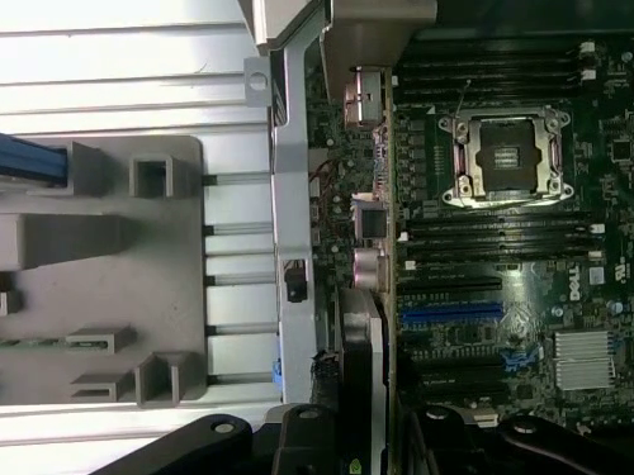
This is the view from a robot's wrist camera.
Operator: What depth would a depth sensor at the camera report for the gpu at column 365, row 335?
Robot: around 13.9 cm
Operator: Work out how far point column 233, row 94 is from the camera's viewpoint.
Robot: around 39.5 cm
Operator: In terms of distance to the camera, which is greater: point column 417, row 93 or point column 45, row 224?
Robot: point column 417, row 93
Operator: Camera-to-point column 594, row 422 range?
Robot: around 38.2 cm
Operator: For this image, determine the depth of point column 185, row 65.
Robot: around 39.5 cm
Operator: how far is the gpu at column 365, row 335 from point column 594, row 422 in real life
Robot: around 33.9 cm
